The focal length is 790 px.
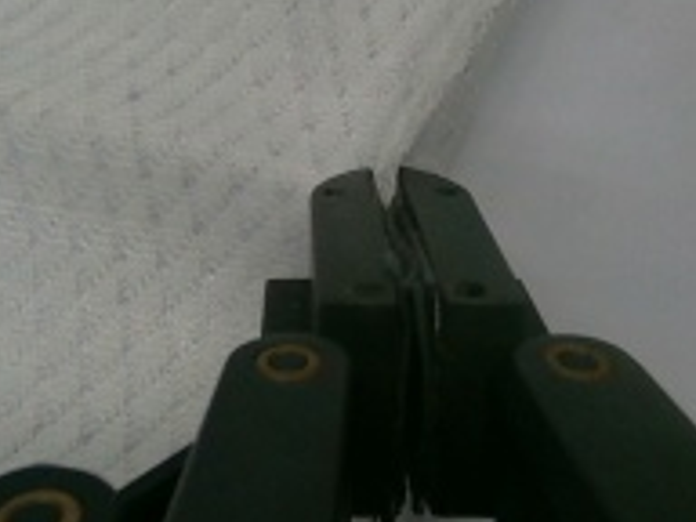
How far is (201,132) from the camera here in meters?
0.117

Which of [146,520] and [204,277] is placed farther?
[204,277]

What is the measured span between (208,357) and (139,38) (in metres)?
0.055

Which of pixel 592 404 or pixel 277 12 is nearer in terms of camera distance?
pixel 592 404

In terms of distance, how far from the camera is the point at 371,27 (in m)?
0.121

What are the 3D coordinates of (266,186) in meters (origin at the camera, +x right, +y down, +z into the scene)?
(-0.012, -0.011, 0.113)

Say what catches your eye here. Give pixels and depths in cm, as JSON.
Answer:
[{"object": "pale sheet", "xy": [679, 103], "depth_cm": 14.0}]

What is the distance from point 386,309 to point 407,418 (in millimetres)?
12

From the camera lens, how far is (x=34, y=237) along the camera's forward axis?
116 millimetres

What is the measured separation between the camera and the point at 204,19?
0.125m

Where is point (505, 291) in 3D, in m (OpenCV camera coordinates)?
(0.015, 0.003, 0.078)

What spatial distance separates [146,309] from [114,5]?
54 millimetres

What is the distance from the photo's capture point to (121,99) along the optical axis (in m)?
0.121

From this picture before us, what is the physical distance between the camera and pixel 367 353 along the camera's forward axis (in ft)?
0.256

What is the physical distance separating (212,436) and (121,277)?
5.5cm

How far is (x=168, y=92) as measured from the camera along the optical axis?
121mm

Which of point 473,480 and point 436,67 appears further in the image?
point 436,67

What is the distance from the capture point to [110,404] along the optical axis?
0.342 feet
